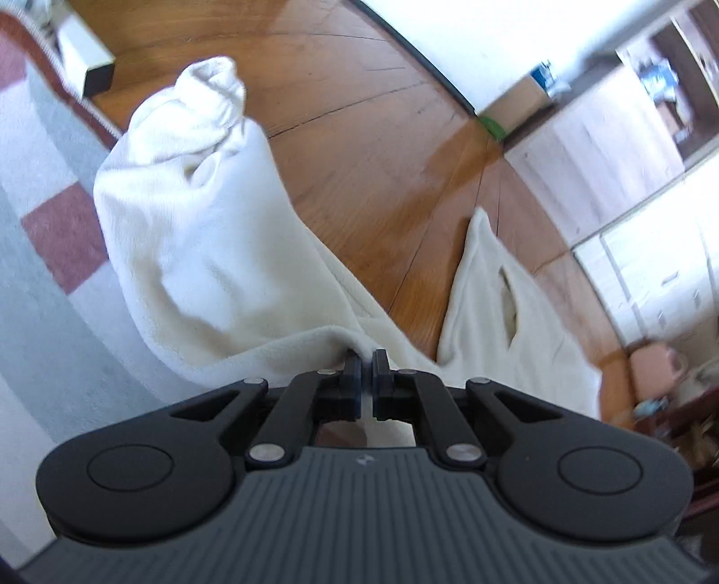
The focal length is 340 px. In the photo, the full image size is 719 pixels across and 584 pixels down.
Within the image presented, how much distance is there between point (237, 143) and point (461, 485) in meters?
0.218

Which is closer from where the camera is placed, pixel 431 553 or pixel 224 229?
pixel 431 553

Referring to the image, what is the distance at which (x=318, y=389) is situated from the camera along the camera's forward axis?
3.78 inches

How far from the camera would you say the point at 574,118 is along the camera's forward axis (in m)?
0.755

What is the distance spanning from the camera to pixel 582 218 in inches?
37.46

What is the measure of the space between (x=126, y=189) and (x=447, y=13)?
1056mm

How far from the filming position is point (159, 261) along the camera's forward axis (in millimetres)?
160

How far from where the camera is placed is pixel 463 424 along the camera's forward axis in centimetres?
7.5

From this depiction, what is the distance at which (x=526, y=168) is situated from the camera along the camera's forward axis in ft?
3.006

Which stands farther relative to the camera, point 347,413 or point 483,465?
point 347,413

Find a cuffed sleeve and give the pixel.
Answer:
(210,94)

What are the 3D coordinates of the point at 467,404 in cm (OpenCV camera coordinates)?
(3.1, 3.3, 9.3)

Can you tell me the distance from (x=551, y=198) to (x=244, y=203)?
106.5cm

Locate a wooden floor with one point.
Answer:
[382, 148]

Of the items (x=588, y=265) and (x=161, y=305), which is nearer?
(x=161, y=305)

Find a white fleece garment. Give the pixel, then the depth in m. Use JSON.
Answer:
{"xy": [202, 234], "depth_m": 0.172}

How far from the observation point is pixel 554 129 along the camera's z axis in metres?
0.802

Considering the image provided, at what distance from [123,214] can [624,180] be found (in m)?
1.233

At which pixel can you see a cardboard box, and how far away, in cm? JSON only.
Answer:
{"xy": [516, 107], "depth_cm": 84.3}

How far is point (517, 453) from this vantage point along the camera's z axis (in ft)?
0.202

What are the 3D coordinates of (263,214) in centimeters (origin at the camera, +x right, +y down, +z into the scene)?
(-5.8, -4.7, 18.4)
